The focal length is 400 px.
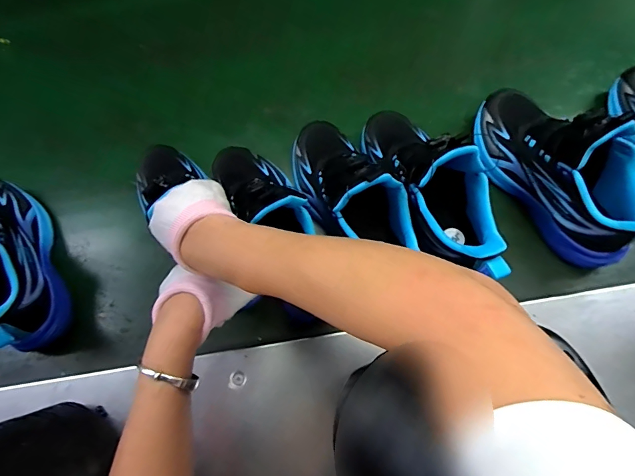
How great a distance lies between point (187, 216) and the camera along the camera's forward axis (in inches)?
14.10

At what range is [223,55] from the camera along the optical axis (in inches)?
26.00

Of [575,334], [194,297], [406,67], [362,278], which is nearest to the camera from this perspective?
[362,278]

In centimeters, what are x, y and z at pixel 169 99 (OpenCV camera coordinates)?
(-24.5, -22.8, 65.6)

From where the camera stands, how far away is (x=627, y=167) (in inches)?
17.74

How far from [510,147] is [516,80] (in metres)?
0.148

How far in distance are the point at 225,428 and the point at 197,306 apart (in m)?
0.174

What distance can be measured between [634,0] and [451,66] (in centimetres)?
34.0

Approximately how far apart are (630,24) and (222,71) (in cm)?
64.3

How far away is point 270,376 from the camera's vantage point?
18.55 inches

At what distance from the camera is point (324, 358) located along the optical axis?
478 millimetres

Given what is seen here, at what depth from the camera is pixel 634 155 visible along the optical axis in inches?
17.46

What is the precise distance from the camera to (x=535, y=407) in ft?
0.552

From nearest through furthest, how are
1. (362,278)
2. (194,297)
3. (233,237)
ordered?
(362,278) < (233,237) < (194,297)

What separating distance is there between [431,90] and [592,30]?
0.923 ft

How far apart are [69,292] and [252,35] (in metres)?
0.483

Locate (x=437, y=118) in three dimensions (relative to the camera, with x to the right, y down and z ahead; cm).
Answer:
(17.0, -17.1, 58.8)

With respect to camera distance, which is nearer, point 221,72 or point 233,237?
point 233,237

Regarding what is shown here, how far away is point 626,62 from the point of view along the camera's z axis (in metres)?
0.602

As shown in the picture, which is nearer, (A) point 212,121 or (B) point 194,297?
(B) point 194,297

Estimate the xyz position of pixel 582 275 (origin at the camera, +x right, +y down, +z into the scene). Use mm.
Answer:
(328, 47, 516)

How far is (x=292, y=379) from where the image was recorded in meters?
0.474
